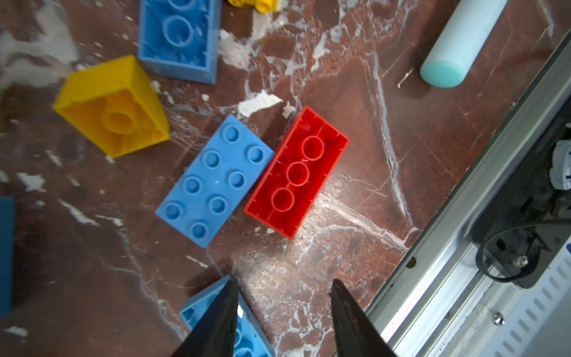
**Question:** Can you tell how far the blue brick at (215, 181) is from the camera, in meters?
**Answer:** 0.108 m.

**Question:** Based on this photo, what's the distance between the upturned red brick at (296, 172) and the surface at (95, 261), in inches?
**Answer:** 5.1 in.

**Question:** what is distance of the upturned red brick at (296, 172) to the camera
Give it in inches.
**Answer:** 4.6 in.

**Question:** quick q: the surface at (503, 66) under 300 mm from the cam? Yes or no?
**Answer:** Yes.

